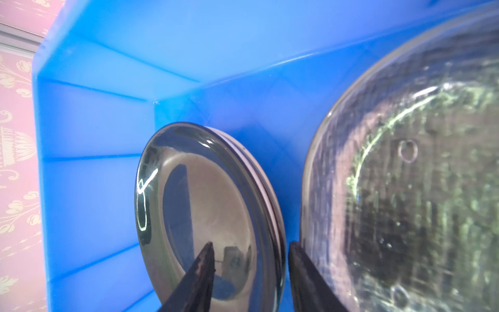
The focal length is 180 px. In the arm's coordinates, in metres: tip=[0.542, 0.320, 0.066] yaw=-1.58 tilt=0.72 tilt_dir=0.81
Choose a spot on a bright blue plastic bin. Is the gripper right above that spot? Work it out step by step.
Bright blue plastic bin: at (248, 68)
Spot straight below the gripper: (254, 249)
Gap right in the image ≈ -0.020 m
Gap up in the image ≈ 0.109 m
Image right, in the arm's axes = (cos(yaw), sin(yaw)) = (cos(-1.58), sin(-1.58)) = (-0.009, -1.000)
Image up, in the arm's axes = (-sin(yaw), cos(yaw)) = (1.000, -0.009)
Move = gap right · image right + gap up · image up = -0.020 · (-0.009, -1.000) + 0.109 · (1.000, -0.009) = (0.109, 0.019) m
New position = tip + move = (0.542, 0.320) + (0.109, 0.019) = (0.651, 0.339) m
Distance to move = √(0.109² + 0.019²) = 0.111 m
Lined up (within 0.02 m)? 0.111 ≥ 0.02, so no
